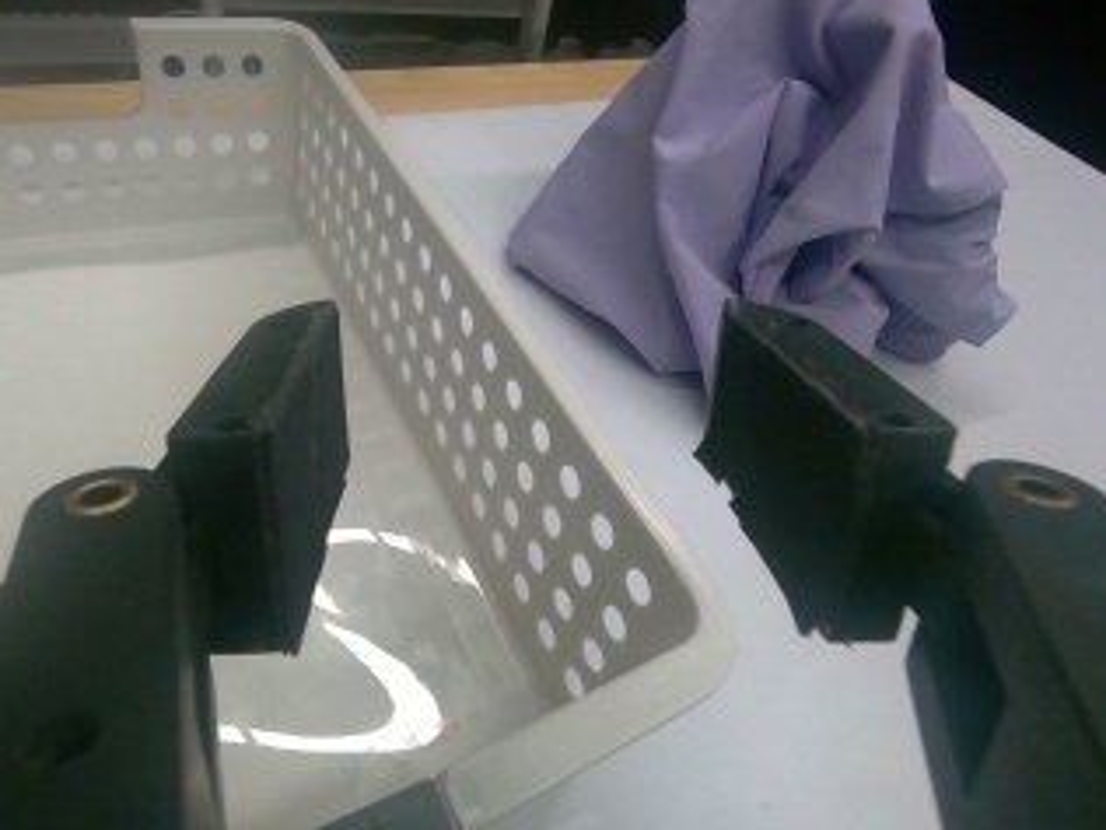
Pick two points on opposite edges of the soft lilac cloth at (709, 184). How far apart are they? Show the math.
Actual size ≈ 18.4 cm
Edge pixels: (539, 199), (993, 161)
Apparent size = √((993 − 539)² + (199 − 161)²) = 456 px
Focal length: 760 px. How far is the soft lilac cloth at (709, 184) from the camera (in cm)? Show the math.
Depth = focal length × actual size ÷ apparent size = 760 × 18.4 ÷ 456 = 30.7 cm
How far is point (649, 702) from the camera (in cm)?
13.3
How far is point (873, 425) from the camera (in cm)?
7.8
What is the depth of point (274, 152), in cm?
32.6
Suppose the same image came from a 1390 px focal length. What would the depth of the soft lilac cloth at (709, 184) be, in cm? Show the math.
Depth = focal length × actual size ÷ apparent size = 1390 × 18.4 ÷ 456 = 56.1 cm
